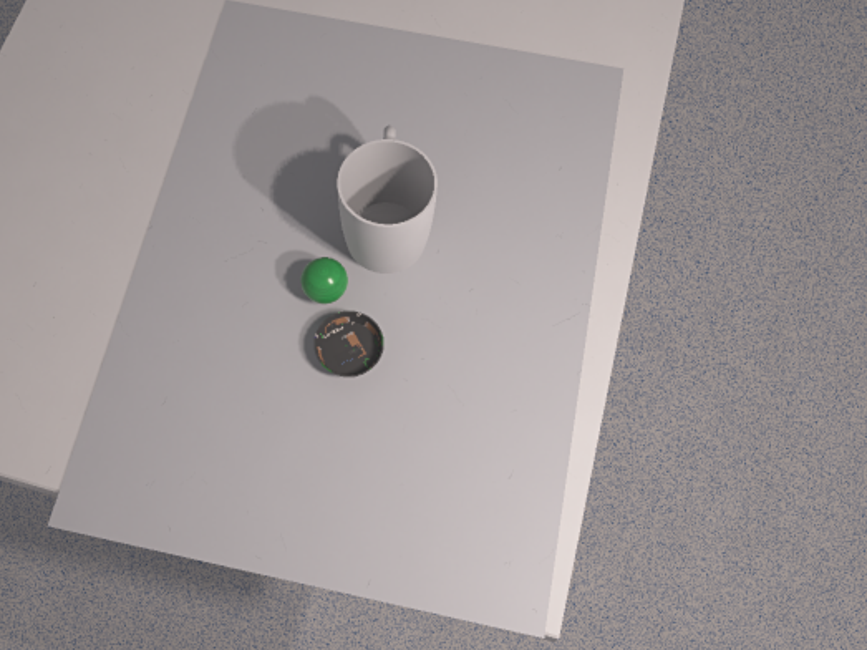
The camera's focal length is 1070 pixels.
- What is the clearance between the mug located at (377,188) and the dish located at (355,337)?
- about 1.7 inches
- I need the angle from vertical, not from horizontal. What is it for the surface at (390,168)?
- about 2°
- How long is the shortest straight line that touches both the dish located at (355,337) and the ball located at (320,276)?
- about 0.4 inches
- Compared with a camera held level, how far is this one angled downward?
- about 68°
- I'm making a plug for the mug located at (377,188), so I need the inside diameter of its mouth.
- about 3.0 inches
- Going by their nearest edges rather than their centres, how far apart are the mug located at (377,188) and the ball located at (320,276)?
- about 0.6 inches
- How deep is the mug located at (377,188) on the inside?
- about 3.8 inches
